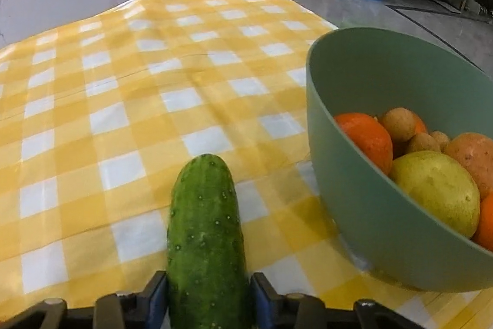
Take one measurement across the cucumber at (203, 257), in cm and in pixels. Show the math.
Actual size ≈ 3.2 cm
Edges: (167, 260), (245, 255)
Apparent size = √((245 − 167)² + (260 − 255)²) = 78 px
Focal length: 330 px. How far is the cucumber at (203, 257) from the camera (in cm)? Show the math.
Distance = focal length × actual size / apparent size = 330 × 3.2 / 78 = 13.5 cm
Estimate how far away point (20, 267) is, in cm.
17.0
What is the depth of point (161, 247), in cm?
17.9
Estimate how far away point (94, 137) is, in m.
0.23
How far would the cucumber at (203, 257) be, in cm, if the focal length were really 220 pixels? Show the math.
Distance = focal length × actual size / apparent size = 220 × 3.2 / 78 = 9.0 cm
